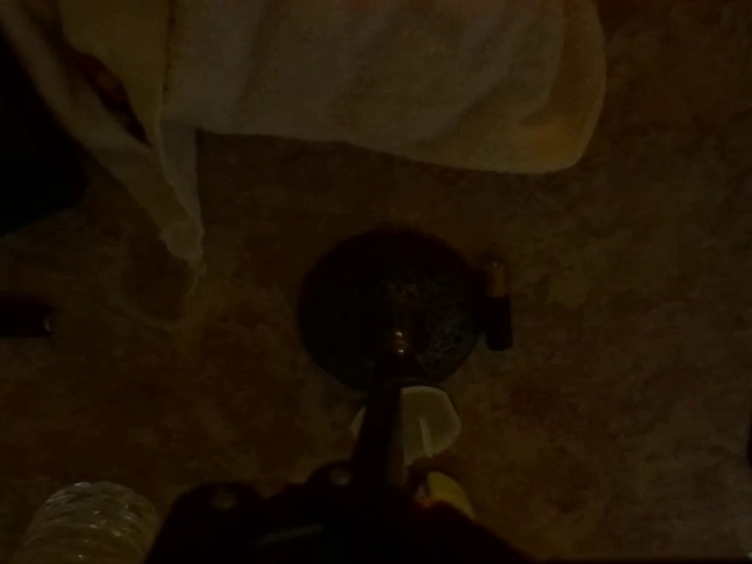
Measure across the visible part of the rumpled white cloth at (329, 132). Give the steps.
Real size ≈ 20.9 cm
Edge pixels: (68, 132), (591, 132)
Size in the image = 591 - 68 = 523 px
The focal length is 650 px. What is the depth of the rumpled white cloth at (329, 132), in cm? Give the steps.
Distance = focal length * real size / size in the image = 650 * 20.9 / 523 = 26.0 cm
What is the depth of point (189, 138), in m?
0.251
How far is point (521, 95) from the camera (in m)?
0.277
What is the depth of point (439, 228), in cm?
31.6
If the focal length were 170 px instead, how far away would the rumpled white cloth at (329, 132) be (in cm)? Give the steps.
Distance = focal length * real size / size in the image = 170 * 20.9 / 523 = 6.8 cm
